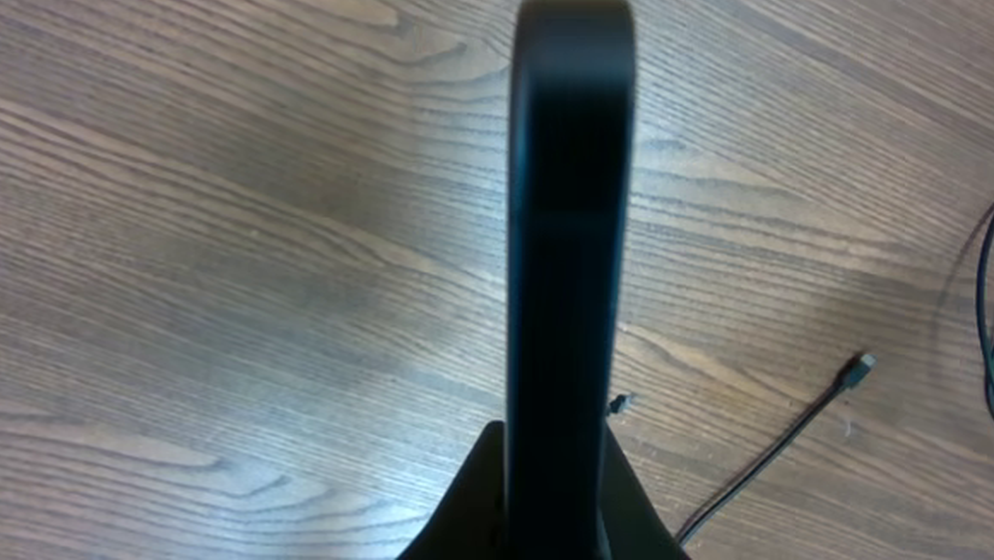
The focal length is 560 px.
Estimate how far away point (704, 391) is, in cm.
38.0
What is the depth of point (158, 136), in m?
0.302
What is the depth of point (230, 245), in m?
0.318
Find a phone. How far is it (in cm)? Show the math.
Pixel: (567, 237)
Opposite edges: (509, 275), (619, 279)
Span in the image = √((619 - 509)² + (279 - 275)²) = 110 px
Physical span ≈ 1.0 cm
Depth = focal length × physical span / span in the image = 560 × 1.0 / 110 = 5.1 cm
